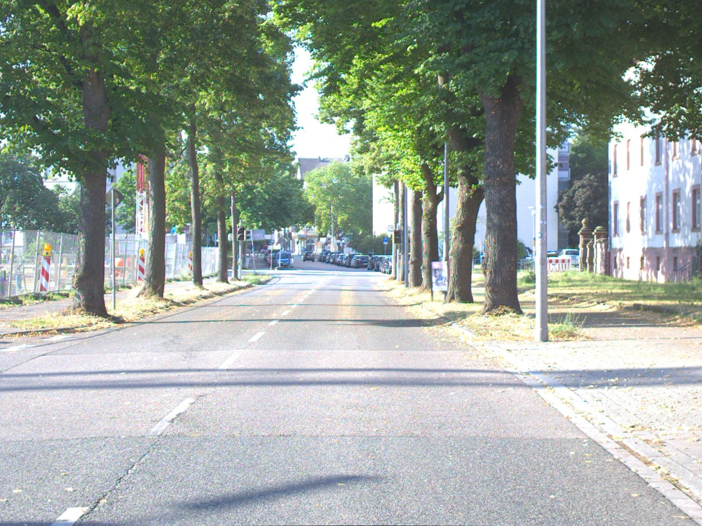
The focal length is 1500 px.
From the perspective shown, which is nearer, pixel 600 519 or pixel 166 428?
pixel 600 519

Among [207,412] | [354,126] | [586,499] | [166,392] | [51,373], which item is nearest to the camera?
[586,499]

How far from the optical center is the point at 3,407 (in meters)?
13.8

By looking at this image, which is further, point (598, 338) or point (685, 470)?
point (598, 338)

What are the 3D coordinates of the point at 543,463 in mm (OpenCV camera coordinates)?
(1267, 1314, 9881)

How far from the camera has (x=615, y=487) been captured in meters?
8.98

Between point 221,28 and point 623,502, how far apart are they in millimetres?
33103

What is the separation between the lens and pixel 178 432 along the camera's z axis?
447 inches

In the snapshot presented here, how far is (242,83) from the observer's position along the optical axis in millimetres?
45621

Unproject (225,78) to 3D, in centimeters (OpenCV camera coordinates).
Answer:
(-381, -559, 4569)

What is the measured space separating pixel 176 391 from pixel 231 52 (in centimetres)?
2667

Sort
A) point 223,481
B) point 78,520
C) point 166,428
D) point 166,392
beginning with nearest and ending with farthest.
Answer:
point 78,520 < point 223,481 < point 166,428 < point 166,392

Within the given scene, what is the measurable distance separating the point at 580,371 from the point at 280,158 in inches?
2184

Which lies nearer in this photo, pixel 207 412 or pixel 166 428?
pixel 166 428

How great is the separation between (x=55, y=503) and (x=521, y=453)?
3.37m

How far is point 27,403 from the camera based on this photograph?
45.9 ft

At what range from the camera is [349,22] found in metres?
44.4

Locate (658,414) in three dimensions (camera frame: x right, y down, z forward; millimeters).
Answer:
(2574, 1261, 12590)

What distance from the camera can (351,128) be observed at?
2945 inches

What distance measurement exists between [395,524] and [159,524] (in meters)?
1.22

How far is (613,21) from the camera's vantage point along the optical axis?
86.8 feet

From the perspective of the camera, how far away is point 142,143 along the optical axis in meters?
32.3

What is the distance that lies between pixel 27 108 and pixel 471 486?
23.8 metres
